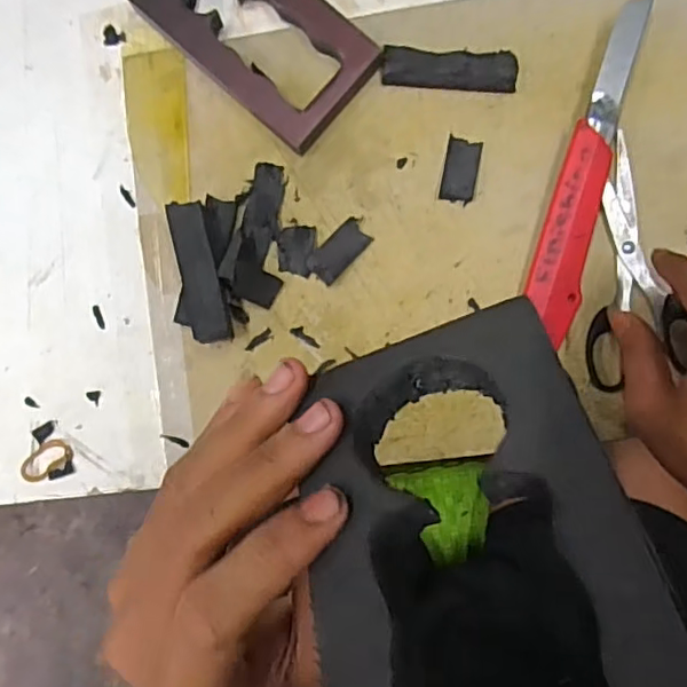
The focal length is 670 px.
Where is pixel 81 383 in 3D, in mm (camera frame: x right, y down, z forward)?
(-174, 27, 443)

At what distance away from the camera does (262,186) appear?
0.431 m

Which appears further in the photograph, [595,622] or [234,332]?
[234,332]

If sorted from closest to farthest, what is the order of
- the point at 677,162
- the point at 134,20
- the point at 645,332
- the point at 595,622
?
the point at 595,622, the point at 645,332, the point at 677,162, the point at 134,20

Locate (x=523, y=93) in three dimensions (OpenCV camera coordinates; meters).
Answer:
(0.112, -0.154, 0.423)

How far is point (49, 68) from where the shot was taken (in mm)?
459

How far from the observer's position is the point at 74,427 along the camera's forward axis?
0.441 m

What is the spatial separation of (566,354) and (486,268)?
0.072m

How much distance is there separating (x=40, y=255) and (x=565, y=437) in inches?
15.60

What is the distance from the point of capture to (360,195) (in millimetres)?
429

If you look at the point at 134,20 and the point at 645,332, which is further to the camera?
the point at 134,20

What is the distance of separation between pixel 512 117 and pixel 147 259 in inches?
9.80

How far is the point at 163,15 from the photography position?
1.411 feet

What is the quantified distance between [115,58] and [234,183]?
117mm

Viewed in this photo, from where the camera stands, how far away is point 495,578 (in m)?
0.153

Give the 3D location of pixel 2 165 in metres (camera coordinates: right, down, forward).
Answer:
(-0.230, -0.119, 0.459)

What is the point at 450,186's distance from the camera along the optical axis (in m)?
0.415

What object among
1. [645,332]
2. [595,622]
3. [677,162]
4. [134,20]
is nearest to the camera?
[595,622]

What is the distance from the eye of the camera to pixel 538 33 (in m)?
0.424

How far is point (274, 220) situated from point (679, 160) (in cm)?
25.2

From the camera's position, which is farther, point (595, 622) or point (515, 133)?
point (515, 133)

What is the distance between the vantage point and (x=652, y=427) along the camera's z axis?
30.2 centimetres

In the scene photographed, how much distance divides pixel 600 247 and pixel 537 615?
309mm
